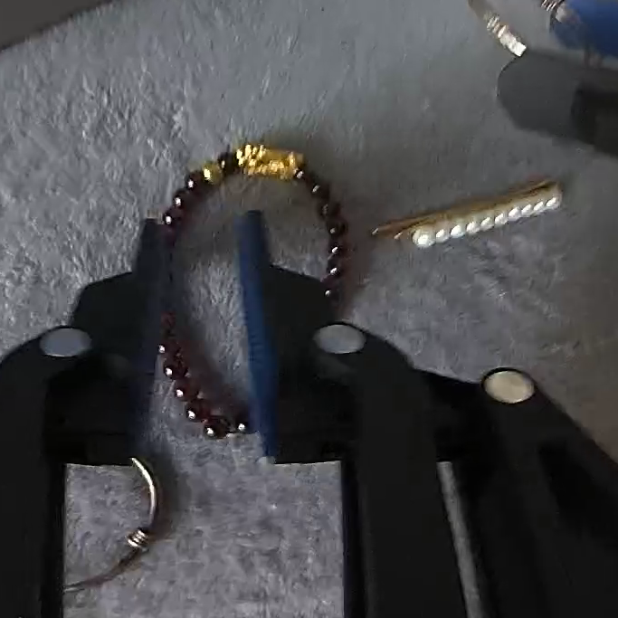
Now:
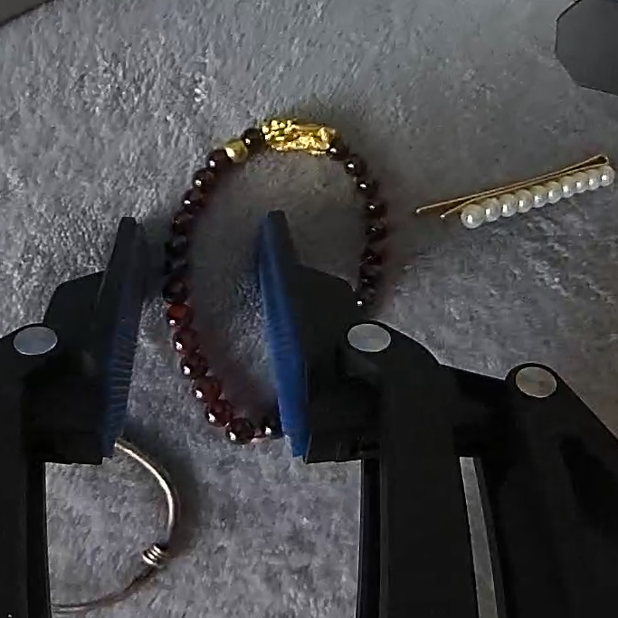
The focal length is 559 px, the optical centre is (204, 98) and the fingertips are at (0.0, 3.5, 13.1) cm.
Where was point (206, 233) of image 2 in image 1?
[185, 247]
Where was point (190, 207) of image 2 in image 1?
[171, 223]
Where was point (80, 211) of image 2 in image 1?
[67, 224]
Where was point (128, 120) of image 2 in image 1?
[111, 143]
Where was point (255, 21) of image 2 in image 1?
[230, 53]
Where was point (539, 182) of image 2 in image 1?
[489, 205]
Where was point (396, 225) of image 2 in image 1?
[357, 244]
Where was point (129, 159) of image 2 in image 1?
[113, 178]
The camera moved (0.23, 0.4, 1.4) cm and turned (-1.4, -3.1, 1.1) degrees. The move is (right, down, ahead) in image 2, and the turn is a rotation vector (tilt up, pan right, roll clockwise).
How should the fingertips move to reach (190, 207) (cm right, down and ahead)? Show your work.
Match in image 1: (171, 223)
Lens distortion: too large to triangulate
Depth by eye ≈ 12.5 cm
Right of the camera = (x − centre x) × depth / focal length = (190 − 204) × 12.5 / 559 = -0.3 cm
Down from the camera = (y − centre y) × depth / focal length = (207 − 98) × 12.5 / 559 = 2.4 cm
Offset = (right, down, depth) − fingertips = (-0.3, 2.4, 12.5) − (0.0, 3.5, 13.1) = (-0.3, -1.1, -0.6) cm
Between the fingers? maybe
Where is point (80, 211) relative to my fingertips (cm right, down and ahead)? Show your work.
Match in image 1: (67, 224)
Lens distortion: too large to triangulate
Depth by eye ≈ 12.5 cm
Right of the camera = (x − centre x) × depth / focal length = (80 − 204) × 12.5 / 559 = -2.8 cm
Down from the camera = (y − centre y) × depth / focal length = (211 − 98) × 12.5 / 559 = 2.5 cm
Offset = (right, down, depth) − fingertips = (-2.8, 2.5, 12.5) − (0.0, 3.5, 13.1) = (-2.8, -1.0, -0.6) cm
Between the fingers? maybe
